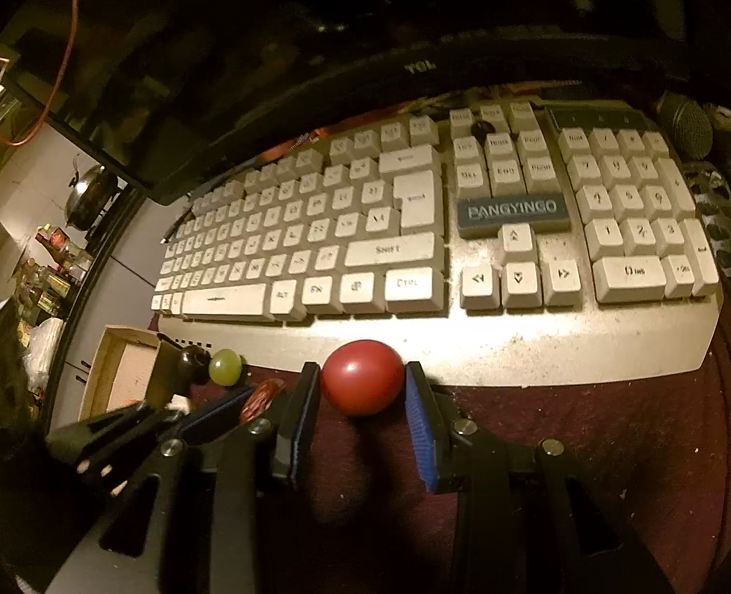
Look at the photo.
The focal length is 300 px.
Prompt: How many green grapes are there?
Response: Just one

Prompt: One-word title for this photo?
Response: Keyboard

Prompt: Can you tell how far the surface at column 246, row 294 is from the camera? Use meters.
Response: 0.175 m

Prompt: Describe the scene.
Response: A gripper's two dark jaws are on either side of a shiny red tomato on a dark reddish surface, in front of a light-colored keyboard. A small green round fruit, a wrinkled red date and an open cardboard box are to the left. A dark TCL screen stands behind the keyboard, with kitchen items in the background at the left.

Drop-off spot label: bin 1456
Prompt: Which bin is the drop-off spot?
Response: The drop-off spot is bin 1456.

